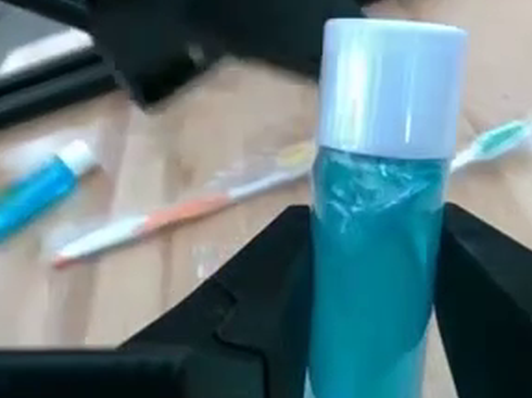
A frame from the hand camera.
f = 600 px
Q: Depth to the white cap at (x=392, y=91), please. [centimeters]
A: 8.8 cm
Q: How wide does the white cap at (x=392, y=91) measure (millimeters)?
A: 22 mm
